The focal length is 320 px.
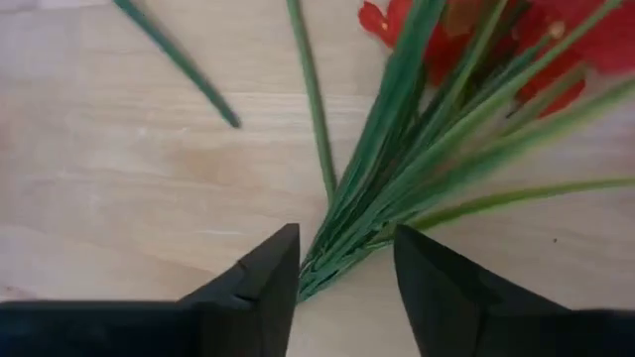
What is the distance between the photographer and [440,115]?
0.378 feet

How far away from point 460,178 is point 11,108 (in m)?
0.28

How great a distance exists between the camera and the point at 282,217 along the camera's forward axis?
0.500 ft

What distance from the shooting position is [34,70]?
0.20m

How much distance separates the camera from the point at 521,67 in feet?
0.35

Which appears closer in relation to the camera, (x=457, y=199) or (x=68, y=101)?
(x=457, y=199)

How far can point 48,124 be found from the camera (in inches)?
7.88

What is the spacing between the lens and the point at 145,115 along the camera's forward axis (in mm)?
174

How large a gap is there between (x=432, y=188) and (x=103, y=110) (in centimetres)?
18.5

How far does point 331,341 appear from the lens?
149 mm

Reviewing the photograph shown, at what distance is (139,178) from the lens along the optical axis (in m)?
0.18

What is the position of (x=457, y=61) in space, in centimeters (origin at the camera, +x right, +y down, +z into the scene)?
(5.0, -4.3, 11.5)

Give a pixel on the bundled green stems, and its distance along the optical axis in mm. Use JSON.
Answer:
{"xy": [341, 252], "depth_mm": 130}

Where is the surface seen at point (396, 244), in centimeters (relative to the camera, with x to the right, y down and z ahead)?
(2.5, 2.1, 10.2)

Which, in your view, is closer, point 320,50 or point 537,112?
point 537,112

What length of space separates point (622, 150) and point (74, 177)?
270 mm

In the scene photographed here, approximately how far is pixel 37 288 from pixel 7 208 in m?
0.06
